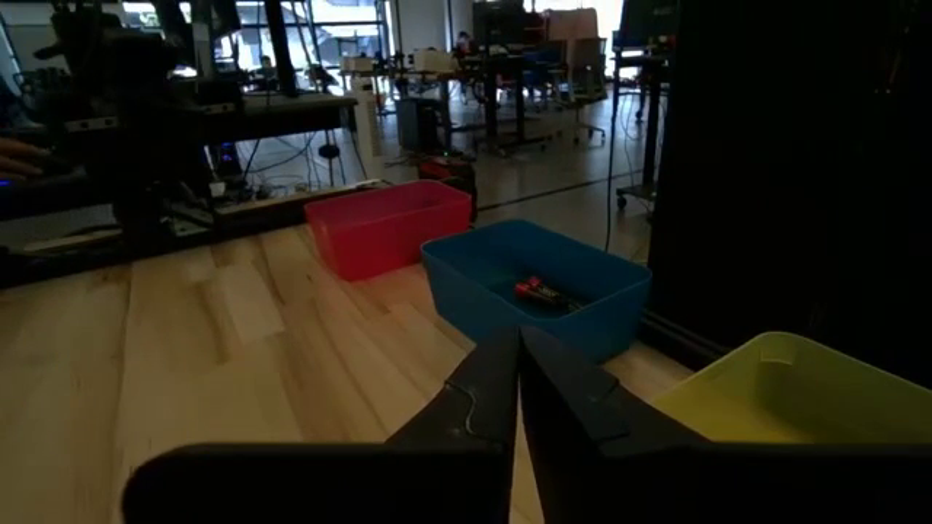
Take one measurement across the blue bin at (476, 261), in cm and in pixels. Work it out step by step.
Physical size ≈ 18.9 cm
Edges: (426, 267), (641, 306)
Size in the image = √((641 − 426)² + (306 − 267)²) = 219 px
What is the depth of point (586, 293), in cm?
44.3
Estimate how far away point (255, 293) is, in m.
0.53
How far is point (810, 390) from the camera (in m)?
0.30
